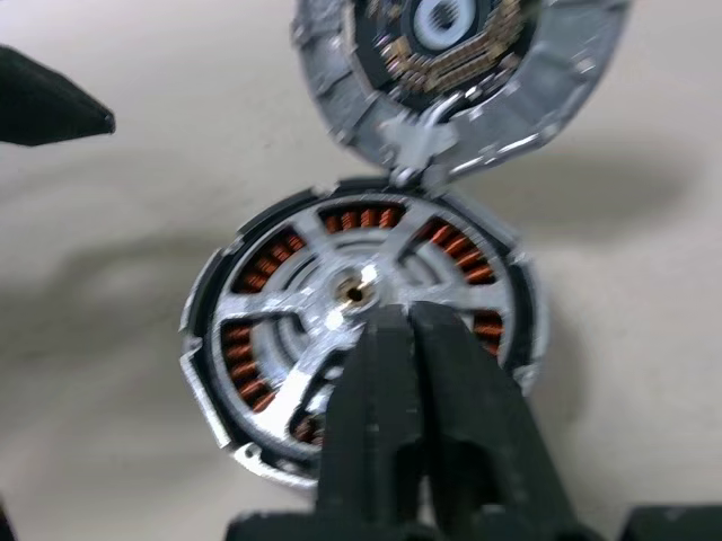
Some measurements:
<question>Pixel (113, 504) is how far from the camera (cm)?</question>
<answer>about 12.6 cm</answer>
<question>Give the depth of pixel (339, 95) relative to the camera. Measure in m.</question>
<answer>about 0.131 m</answer>
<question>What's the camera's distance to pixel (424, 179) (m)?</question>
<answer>about 0.123 m</answer>
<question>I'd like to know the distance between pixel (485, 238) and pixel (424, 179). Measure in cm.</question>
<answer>about 2.4 cm</answer>
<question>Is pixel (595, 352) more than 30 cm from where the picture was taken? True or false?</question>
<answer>false</answer>
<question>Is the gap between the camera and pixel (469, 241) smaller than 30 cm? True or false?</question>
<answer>true</answer>
